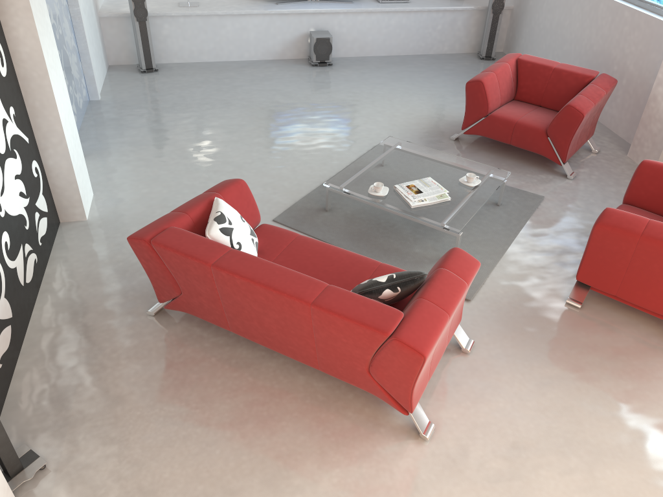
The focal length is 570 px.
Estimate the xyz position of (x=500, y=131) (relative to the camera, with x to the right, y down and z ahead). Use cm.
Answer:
(163, -112, 552)

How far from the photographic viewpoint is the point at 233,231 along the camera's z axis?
337 cm

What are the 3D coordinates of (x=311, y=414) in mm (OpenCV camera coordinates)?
(-107, 901, 3115)

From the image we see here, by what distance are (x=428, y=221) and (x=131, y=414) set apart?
235cm

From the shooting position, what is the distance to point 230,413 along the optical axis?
310 centimetres

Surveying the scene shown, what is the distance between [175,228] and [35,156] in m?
1.57

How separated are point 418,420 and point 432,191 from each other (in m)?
2.00

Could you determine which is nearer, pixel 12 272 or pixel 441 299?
pixel 441 299

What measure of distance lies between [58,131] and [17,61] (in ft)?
1.71

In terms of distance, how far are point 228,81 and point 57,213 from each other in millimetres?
3287

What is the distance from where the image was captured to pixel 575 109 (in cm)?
503

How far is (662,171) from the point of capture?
13.5ft

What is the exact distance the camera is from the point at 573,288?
12.9 ft

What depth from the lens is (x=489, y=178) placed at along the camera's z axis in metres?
4.71

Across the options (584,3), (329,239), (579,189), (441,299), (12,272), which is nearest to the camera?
(441,299)

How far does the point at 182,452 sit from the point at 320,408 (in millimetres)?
751

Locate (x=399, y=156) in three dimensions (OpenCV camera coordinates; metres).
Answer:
(0.59, -0.80, 4.97)

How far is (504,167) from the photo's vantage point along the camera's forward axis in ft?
18.0

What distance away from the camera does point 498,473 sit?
2.86 meters

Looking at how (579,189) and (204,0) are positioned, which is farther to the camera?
(204,0)

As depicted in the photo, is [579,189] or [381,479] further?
[579,189]

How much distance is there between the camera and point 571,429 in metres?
3.09

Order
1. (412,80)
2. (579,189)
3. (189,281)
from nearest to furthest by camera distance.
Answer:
(189,281), (579,189), (412,80)
